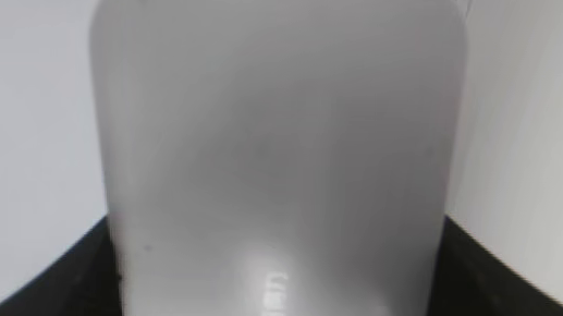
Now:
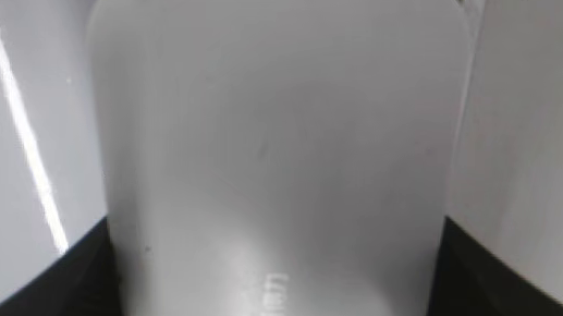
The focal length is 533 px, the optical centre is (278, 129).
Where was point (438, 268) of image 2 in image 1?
on the gripper
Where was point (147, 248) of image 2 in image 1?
moved
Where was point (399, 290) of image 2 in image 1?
moved
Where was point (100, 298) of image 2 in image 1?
on the gripper
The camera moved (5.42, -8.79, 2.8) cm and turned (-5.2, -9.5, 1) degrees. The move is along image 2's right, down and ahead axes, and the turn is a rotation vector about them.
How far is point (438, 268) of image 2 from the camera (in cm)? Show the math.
Match in image 1: it moves with the camera, so can't triangulate
Depth by eye ≈ 9.7 cm
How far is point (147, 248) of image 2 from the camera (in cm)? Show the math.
Match in image 1: it moved, so can't triangulate
Depth by eye ≈ 9.9 cm
